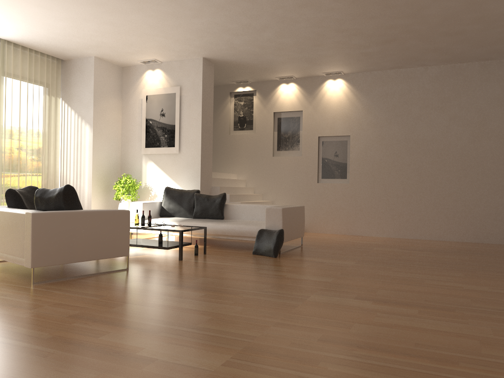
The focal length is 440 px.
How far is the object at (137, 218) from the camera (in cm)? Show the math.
Edge pixels: (136, 209), (136, 226)
Real span ≈ 25.7 cm
Span in pixels = 226 − 209 = 17 px
Distance = focal length × real span / span in pixels = 440 × 25.7 / 17 = 665.2 cm
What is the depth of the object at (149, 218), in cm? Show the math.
Edge pixels: (150, 210), (149, 226)
Real span ≈ 25.9 cm
Span in pixels = √((150 − 149)² + (226 − 210)²) = 16 px
Distance = focal length × real span / span in pixels = 440 × 25.9 / 16 = 712.2 cm
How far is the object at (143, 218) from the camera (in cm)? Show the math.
Edge pixels: (143, 210), (143, 226)
Real span ≈ 24.5 cm
Span in pixels = 226 − 210 = 16 px
Distance = focal length × real span / span in pixels = 440 × 24.5 / 16 = 673.8 cm
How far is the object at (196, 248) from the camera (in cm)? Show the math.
Edge pixels: (196, 239), (196, 256)
Real span ≈ 24.8 cm
Span in pixels = 256 − 239 = 17 px
Distance = focal length × real span / span in pixels = 440 × 24.8 / 17 = 641.9 cm
